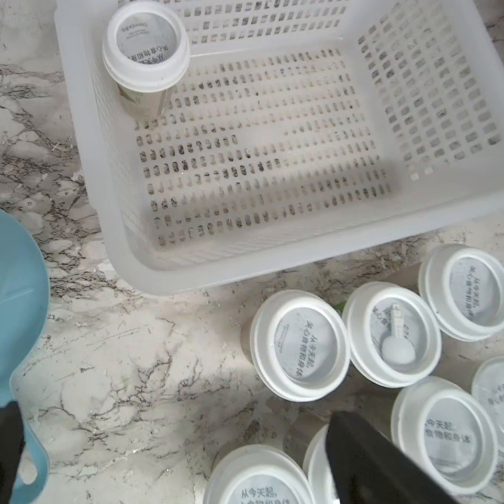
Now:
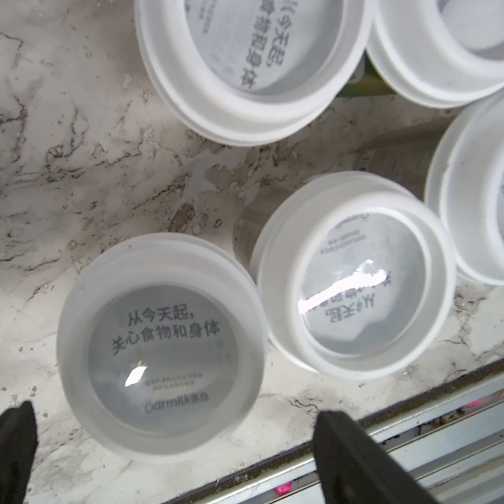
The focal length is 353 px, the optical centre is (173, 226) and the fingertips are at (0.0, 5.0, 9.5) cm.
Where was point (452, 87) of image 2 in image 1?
[392, 380]
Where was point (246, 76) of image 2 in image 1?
[298, 371]
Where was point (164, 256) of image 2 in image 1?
[262, 458]
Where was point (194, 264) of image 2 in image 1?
[277, 464]
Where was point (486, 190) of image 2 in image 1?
[418, 434]
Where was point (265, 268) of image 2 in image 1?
[312, 469]
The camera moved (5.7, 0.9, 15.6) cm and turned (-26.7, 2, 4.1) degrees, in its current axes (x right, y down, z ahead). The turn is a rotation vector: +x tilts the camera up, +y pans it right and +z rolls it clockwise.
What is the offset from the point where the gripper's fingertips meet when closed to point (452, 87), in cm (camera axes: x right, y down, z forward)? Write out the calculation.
In image 1: (392, 380)
Lens distortion: small, but non-square pixels can throw off triangulation
Depth by eye ≈ 11.4 cm
Right of the camera ≈ 9.1 cm
Down from the camera ≈ -4.3 cm
From the fingertips = (right, down, depth) − fingertips = (9.1, -4.3, 11.4) − (0.0, 5.0, 9.5) = (9.1, -9.3, 1.9) cm
Would closing now pinch that exact spot? no
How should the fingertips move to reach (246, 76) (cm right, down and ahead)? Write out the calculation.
In image 1: (298, 371)
Lens distortion: small, but non-square pixels can throw off triangulation
Depth by eye ≈ 10.0 cm
Right of the camera ≈ 2.1 cm
Down from the camera ≈ -4.0 cm
From the fingertips = (right, down, depth) − fingertips = (2.1, -4.0, 10.0) − (0.0, 5.0, 9.5) = (2.1, -9.0, 0.5) cm
Would closing now pinch that exact spot? no
